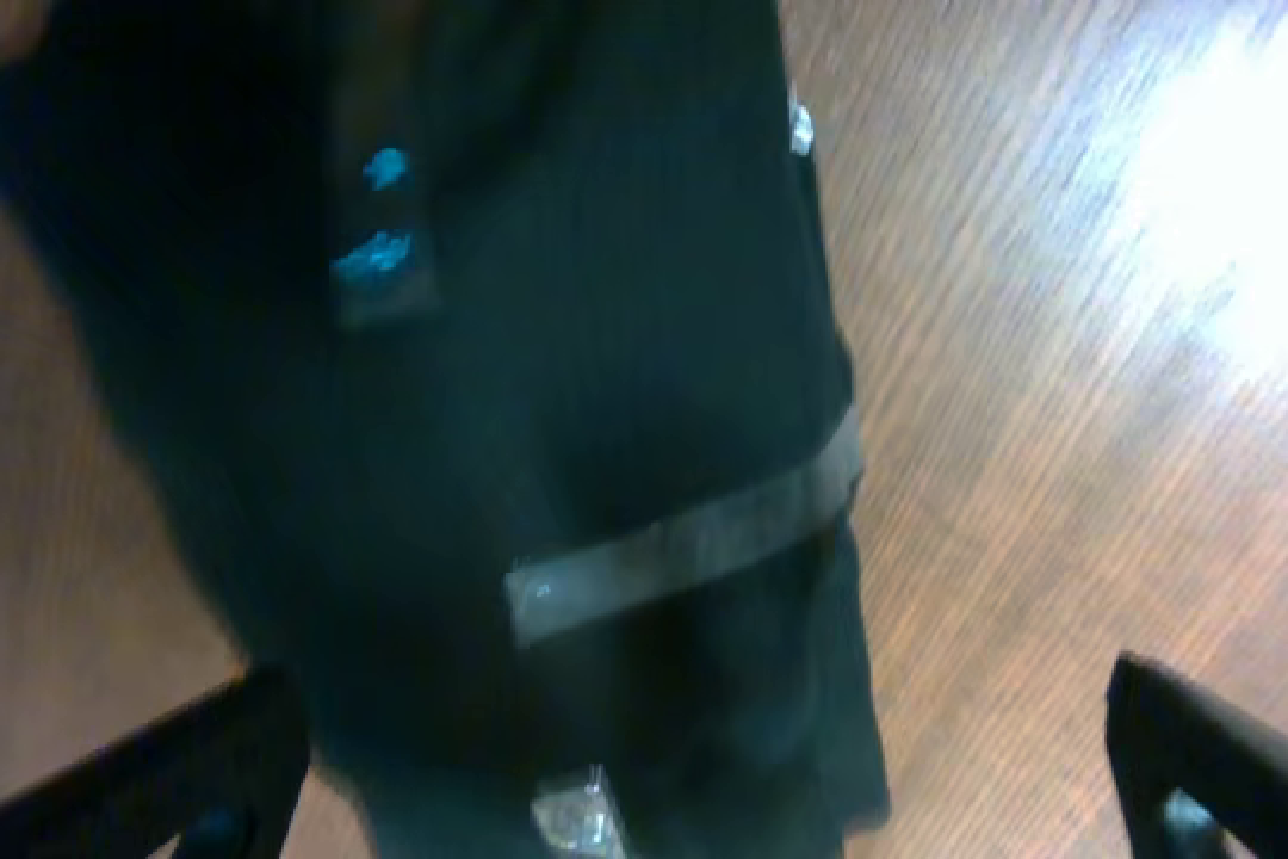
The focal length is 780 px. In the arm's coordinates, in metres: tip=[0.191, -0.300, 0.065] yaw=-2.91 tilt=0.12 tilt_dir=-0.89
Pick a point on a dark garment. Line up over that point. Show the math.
Dark garment: pixel (420, 449)
Where the gripper would land: (684, 606)
Offset right in the image ≈ -0.036 m
Offset up in the image ≈ 0.027 m
Image right, in the arm's axes = (cos(yaw), sin(yaw)) = (cos(-2.91), sin(-2.91)) = (-0.973, -0.230)
Image up, in the arm's axes = (-sin(yaw), cos(yaw)) = (0.230, -0.973)
Move = offset right × image right + offset up × image up = -0.036 × (-0.973, -0.230) + 0.027 × (0.230, -0.973) = (0.041, -0.018) m
New position = tip + move = (0.191, -0.300) + (0.041, -0.018) = (0.232, -0.318) m
Distance to move = √(0.041² + (-0.018)²) = 0.045 m
Lined up to begin with (within 0.02 m)? 0.045 ≥ 0.02, so no
